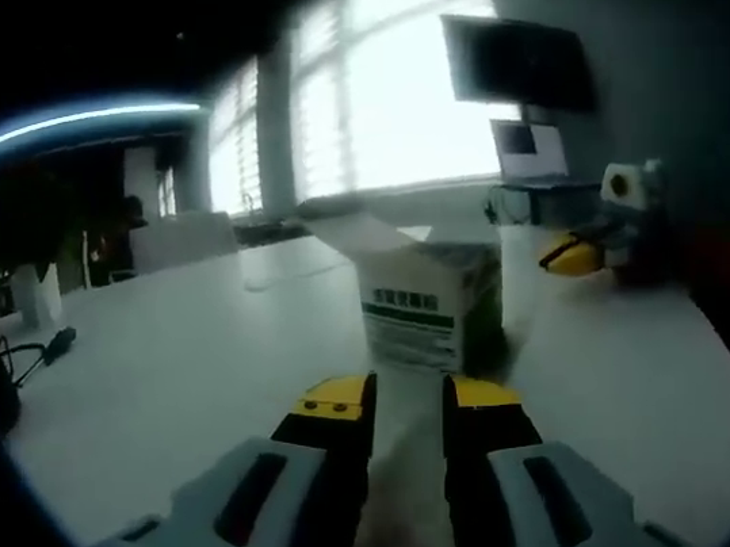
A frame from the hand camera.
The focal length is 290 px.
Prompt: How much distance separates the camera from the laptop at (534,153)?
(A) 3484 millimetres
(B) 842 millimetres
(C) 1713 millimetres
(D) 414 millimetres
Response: B

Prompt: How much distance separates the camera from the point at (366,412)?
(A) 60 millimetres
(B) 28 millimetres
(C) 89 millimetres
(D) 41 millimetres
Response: C

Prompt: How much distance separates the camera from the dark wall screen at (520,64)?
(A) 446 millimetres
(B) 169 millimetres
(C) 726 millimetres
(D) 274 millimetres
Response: C

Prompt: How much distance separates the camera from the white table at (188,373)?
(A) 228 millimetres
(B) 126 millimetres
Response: A

